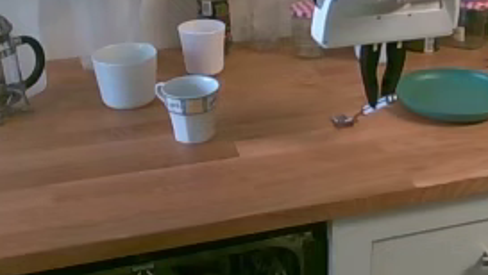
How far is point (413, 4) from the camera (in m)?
0.90
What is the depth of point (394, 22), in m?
0.90
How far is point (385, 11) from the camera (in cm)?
89.3
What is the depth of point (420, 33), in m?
0.92
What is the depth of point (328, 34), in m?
0.87
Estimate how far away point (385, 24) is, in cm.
89.8
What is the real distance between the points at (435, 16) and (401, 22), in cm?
5.0
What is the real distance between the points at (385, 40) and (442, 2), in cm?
9.1
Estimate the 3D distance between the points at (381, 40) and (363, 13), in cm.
4.6
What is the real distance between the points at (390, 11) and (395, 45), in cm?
5.1
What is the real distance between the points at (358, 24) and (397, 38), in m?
0.06
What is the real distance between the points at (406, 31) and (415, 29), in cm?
1.3
